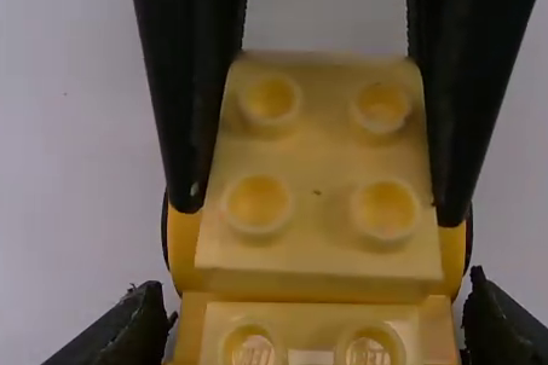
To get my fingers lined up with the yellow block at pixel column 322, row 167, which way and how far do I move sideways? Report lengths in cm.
0.2 cm right.
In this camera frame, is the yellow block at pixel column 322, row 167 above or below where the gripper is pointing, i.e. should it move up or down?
Up.
